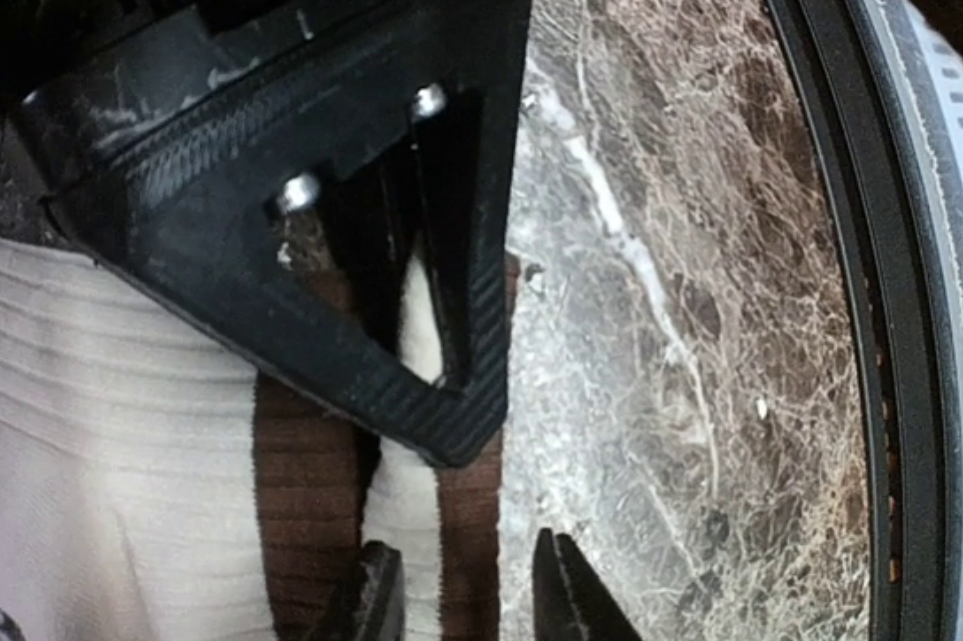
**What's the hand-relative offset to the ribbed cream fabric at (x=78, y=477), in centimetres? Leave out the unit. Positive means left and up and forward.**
[7.4, 0.7, 0.5]

